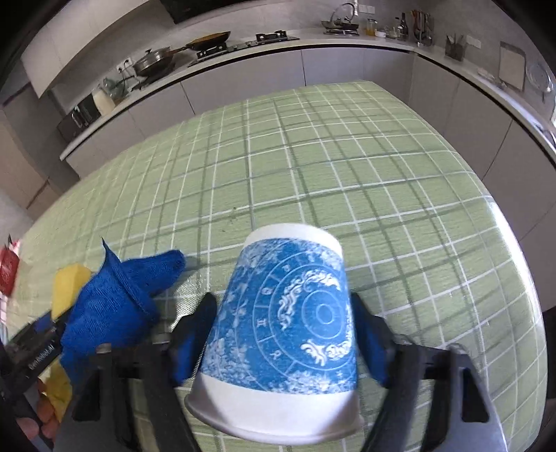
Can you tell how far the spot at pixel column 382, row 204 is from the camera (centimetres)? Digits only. 15.2
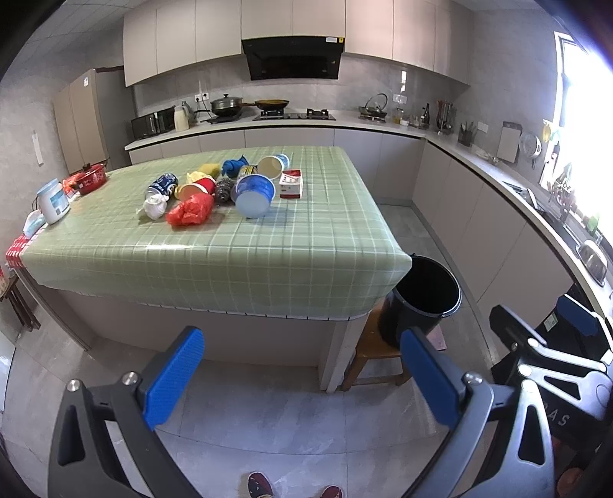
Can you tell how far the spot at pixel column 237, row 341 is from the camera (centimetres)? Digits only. 93.3
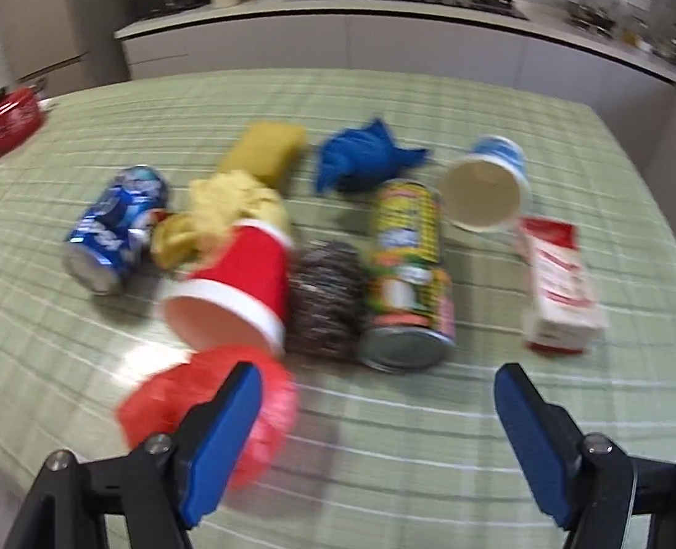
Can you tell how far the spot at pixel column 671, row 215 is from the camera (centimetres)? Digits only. 125.4
